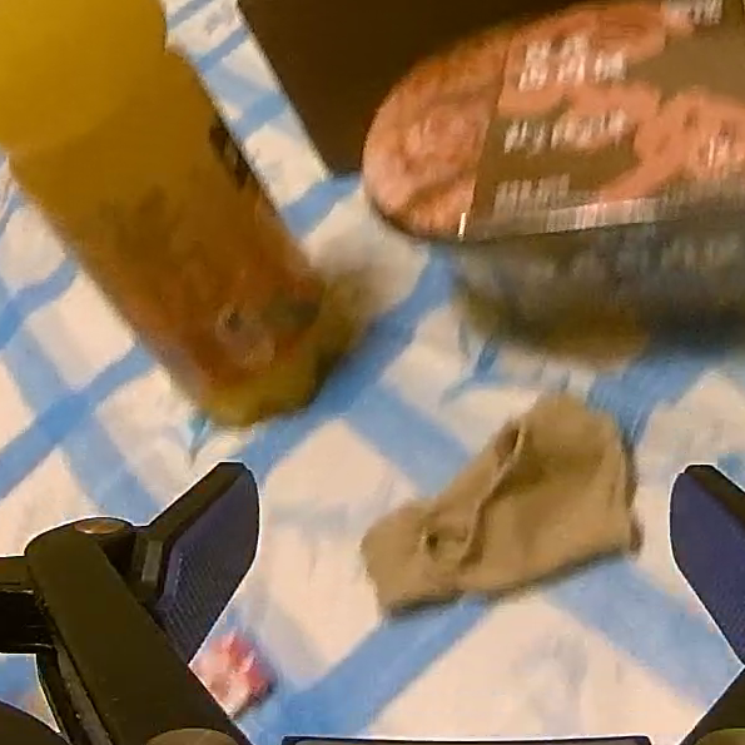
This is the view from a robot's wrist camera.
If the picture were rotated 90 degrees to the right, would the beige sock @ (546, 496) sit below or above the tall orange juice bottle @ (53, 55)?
below
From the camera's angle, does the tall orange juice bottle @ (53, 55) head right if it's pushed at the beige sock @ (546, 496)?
yes
